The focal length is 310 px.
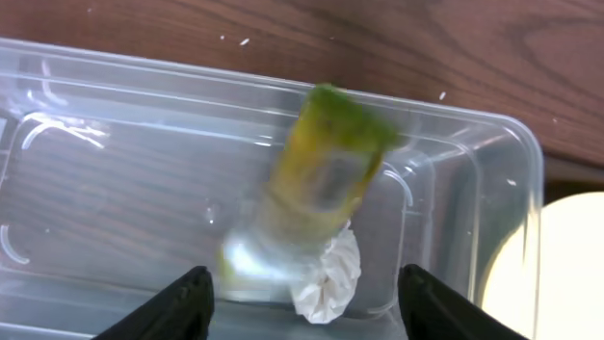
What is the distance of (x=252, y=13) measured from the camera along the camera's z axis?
24.6 centimetres

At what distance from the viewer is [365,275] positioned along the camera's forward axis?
0.22 meters

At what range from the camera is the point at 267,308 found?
216 mm

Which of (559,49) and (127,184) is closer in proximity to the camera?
(127,184)

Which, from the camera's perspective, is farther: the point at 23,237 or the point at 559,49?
the point at 559,49

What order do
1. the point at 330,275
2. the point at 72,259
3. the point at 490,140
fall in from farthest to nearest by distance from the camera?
the point at 490,140, the point at 72,259, the point at 330,275

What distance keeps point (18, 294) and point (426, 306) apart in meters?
0.27

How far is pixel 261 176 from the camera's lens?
0.23 m

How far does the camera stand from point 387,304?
0.22 m

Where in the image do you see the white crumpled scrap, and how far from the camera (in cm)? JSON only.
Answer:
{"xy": [327, 280], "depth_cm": 19.2}

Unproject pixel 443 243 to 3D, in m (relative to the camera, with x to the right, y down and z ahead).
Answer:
(0.103, 0.053, 0.227)

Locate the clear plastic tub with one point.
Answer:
[109,191]

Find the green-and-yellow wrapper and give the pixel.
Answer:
(325, 175)

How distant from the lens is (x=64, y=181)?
0.22 meters

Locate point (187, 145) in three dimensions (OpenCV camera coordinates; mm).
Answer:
(-84, -18, 229)

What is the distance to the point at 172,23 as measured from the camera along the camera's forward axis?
0.24 metres

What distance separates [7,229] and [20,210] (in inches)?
0.60

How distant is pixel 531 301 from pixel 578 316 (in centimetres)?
3.9

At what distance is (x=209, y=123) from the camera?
0.23 metres

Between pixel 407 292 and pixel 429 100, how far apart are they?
19.2cm
